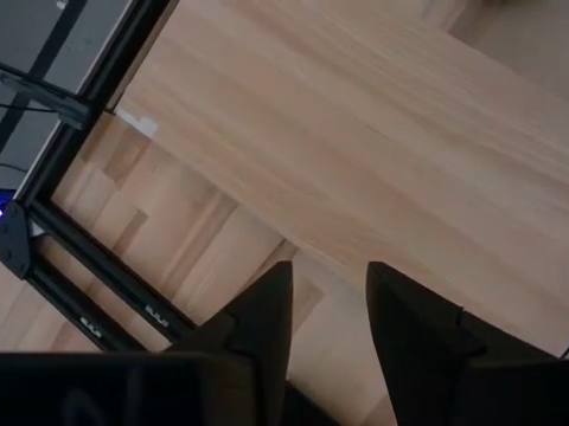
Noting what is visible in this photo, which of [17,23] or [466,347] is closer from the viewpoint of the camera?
[466,347]

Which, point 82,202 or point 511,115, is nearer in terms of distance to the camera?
point 511,115

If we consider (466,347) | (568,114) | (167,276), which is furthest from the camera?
(167,276)

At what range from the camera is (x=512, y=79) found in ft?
0.893

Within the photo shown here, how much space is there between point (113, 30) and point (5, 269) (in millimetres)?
279

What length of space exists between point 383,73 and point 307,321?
0.218m

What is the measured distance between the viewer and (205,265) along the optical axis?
369 mm

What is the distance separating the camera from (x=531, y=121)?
26.8cm

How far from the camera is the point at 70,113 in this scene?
0.377 m

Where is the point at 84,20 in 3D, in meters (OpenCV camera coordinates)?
(-0.719, -0.694, 1.399)

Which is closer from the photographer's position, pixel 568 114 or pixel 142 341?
pixel 568 114

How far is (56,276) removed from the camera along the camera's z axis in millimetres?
397

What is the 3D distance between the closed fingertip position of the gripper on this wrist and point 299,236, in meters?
0.195

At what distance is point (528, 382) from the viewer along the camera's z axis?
4.3 centimetres

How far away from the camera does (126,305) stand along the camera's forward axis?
1.263ft

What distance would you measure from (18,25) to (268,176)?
166.0cm

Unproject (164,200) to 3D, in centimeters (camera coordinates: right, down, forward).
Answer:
(-11.8, -1.2, 38.1)

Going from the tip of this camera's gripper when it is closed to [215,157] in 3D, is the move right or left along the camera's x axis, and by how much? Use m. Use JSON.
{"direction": "left", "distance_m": 0.071}

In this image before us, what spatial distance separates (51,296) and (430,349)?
0.414 metres

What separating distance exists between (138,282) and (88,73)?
214 millimetres

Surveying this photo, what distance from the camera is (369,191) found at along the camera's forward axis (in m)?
0.292

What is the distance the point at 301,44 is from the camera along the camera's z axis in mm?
308

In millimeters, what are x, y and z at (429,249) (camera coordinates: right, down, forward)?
(108, 27, 281)

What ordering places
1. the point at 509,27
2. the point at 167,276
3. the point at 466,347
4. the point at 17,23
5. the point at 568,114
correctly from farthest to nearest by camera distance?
the point at 17,23, the point at 167,276, the point at 509,27, the point at 568,114, the point at 466,347

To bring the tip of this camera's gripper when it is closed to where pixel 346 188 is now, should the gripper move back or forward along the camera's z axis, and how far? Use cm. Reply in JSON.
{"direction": "forward", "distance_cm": 18.7}

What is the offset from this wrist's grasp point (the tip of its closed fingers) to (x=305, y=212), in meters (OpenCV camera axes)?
(0.003, -0.020, 0.194)

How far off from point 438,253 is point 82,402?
278mm
